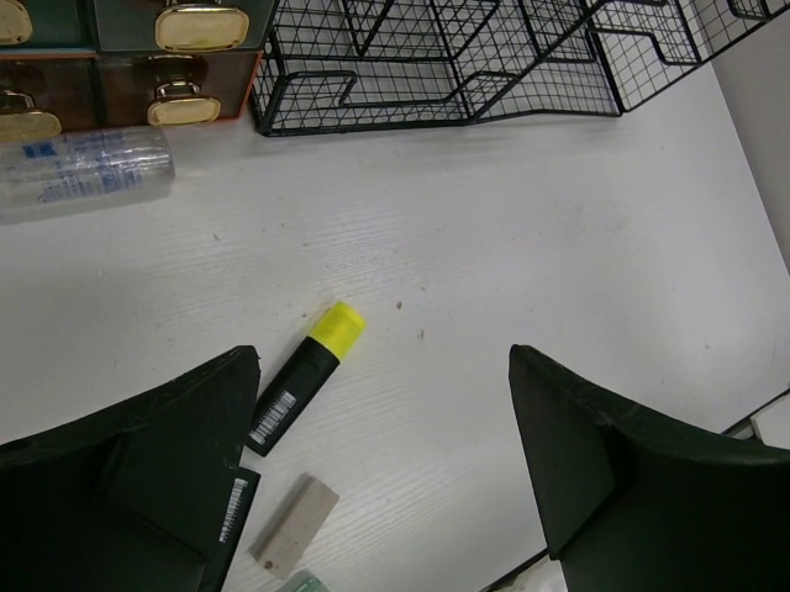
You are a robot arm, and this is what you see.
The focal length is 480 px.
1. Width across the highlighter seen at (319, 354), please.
~2.6cm.
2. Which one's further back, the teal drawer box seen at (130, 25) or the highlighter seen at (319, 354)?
The highlighter.
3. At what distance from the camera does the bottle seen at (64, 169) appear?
~25.0cm.
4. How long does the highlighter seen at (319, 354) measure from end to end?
~10.3cm.
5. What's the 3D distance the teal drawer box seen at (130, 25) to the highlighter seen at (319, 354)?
~18.9cm.
